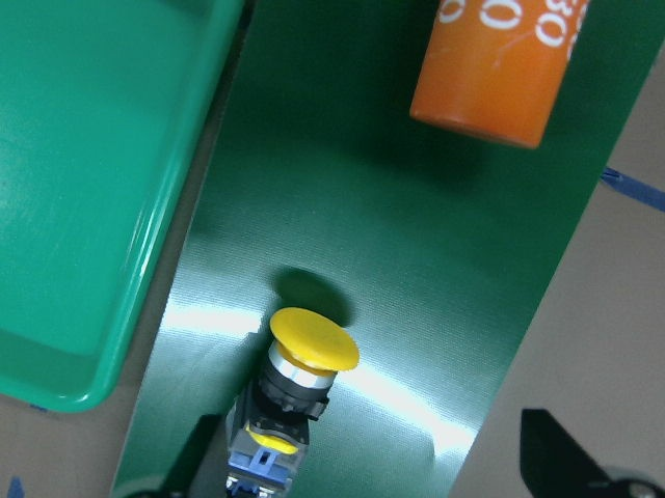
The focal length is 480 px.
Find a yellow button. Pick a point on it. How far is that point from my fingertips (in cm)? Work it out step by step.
Where the fingertips would meet: pixel (370, 422), depth ≈ 16.0 cm
Yellow button: pixel (313, 337), depth ≈ 18.8 cm
Ahead = object depth − fingertip depth = 18.8 − 16.0 = 2.8 cm
Right of the fingertips ≈ -2.0 cm
Down from the fingertips ≈ -2.3 cm
Distance = √(ahead² + right² + down²) = √(2.8² + (-2.0)² + (-2.3)²) = 4.1 cm
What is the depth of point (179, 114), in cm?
22.8
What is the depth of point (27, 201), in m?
0.254
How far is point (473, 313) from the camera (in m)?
0.206
